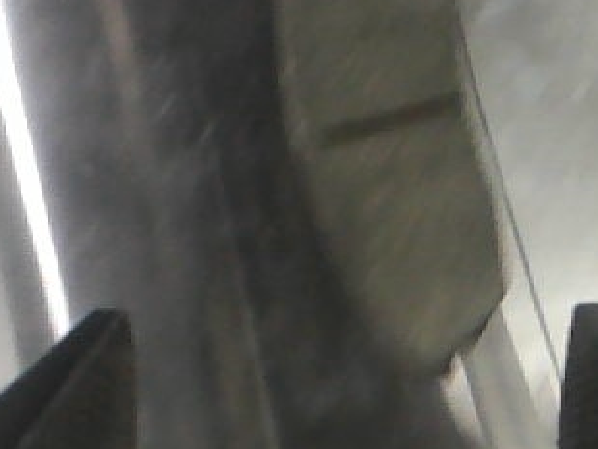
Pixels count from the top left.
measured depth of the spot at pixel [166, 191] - 19.3 cm
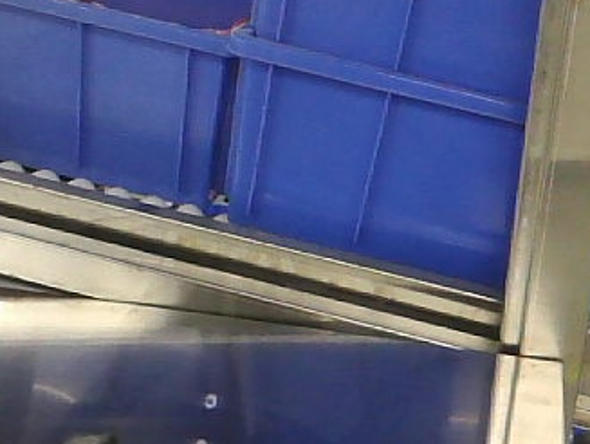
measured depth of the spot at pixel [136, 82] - 84.2 cm
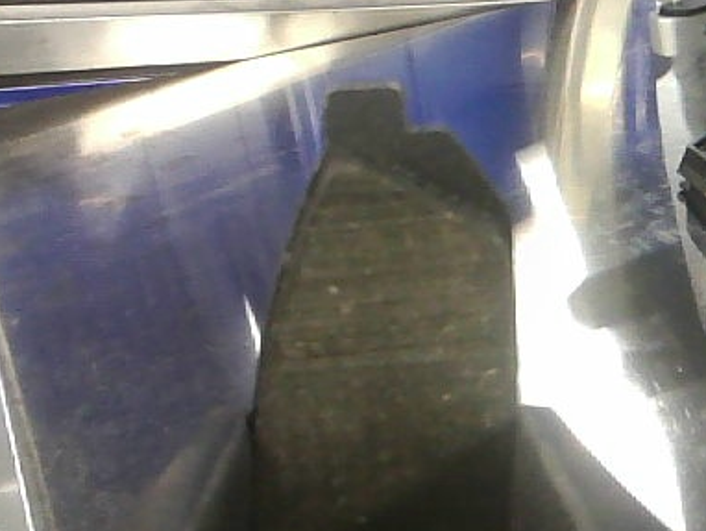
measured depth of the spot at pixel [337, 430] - 10.8 cm
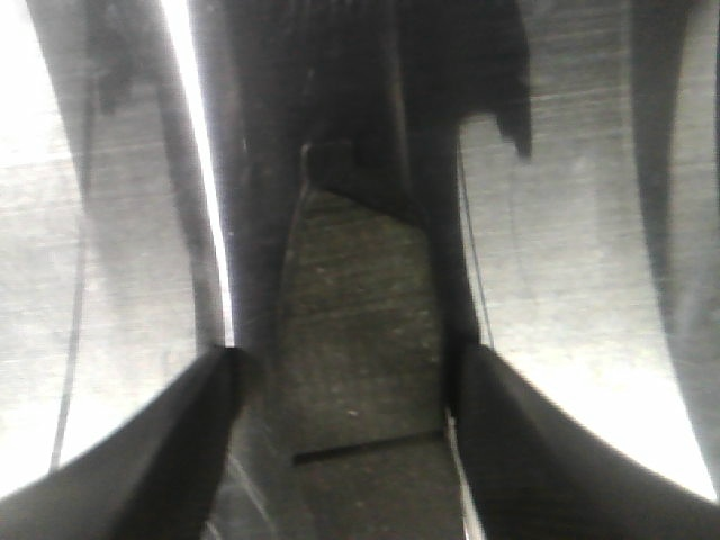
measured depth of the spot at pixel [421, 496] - 11.6 cm
